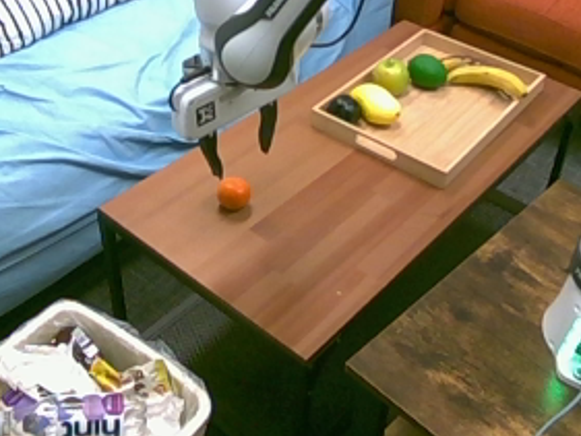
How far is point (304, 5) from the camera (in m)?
0.894
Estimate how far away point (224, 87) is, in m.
1.118
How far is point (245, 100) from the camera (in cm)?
115.4
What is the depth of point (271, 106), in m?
1.206
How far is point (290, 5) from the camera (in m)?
0.901
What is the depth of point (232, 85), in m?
1.118
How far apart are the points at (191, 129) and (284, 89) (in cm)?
16.3
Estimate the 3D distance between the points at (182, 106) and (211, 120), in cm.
5.5
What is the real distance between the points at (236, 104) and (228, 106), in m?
0.014
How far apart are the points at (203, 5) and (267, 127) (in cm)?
25.1
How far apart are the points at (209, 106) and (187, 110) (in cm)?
3.9
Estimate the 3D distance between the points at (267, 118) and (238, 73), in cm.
26.1
